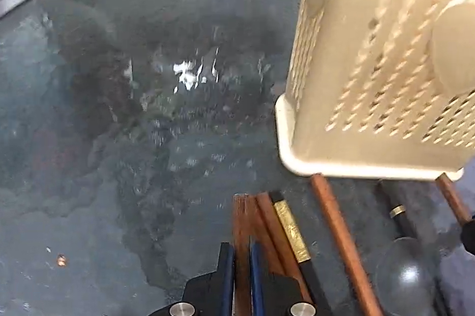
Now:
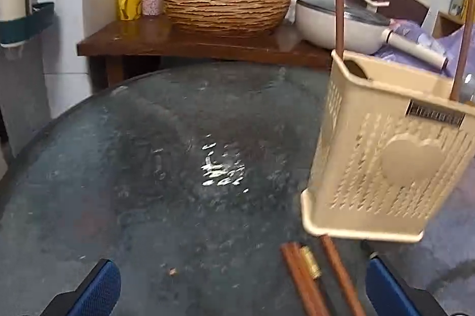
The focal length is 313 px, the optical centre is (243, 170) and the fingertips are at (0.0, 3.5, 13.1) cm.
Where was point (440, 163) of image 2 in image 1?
out of view
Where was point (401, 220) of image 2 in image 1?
[440, 150]
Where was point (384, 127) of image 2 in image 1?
out of view
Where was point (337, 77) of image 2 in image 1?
out of view
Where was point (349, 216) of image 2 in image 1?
[359, 142]
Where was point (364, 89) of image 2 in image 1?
out of view
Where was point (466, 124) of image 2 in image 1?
out of view
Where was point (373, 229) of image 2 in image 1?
[396, 164]
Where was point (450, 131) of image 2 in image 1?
out of view
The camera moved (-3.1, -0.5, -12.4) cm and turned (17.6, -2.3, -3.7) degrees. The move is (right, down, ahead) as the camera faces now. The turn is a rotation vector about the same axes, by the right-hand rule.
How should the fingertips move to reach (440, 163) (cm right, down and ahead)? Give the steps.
Match in image 1: out of view, so can't triangulate
Depth by eye ~ 22.3 cm
Right of the camera ~ 16.3 cm
Down from the camera ~ -0.6 cm
Offset = (right, down, depth) - fingertips = (16.3, -0.6, 22.3) - (0.0, 3.5, 13.1) = (16.3, -4.1, 9.2) cm
Between the fingers? no
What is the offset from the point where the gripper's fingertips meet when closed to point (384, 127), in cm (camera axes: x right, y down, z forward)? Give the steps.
Match in image 1: out of view, so can't triangulate
Depth by eye ~ 20.8 cm
Right of the camera ~ 10.2 cm
Down from the camera ~ -3.1 cm
Offset = (right, down, depth) - fingertips = (10.2, -3.1, 20.8) - (0.0, 3.5, 13.1) = (10.2, -6.6, 7.7) cm
Between the fingers? no
